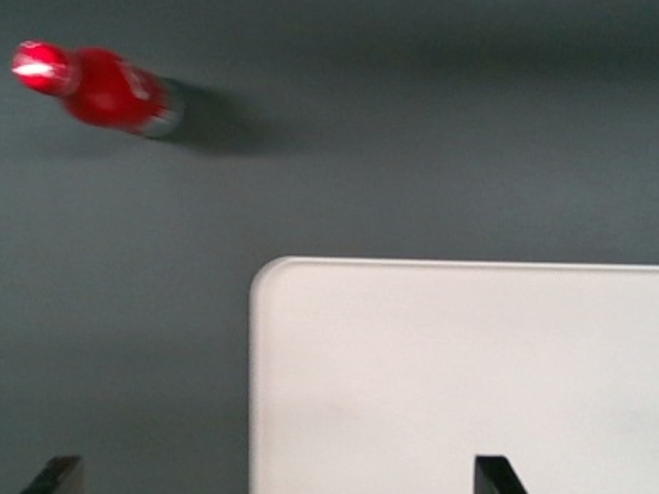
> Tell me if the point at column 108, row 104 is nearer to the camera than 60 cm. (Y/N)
Y
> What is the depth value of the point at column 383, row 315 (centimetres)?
54 cm
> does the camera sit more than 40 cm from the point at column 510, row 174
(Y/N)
Y
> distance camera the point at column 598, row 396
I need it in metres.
0.54 m
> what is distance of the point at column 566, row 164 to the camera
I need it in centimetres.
53 cm
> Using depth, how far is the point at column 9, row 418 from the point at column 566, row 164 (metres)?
0.52 m
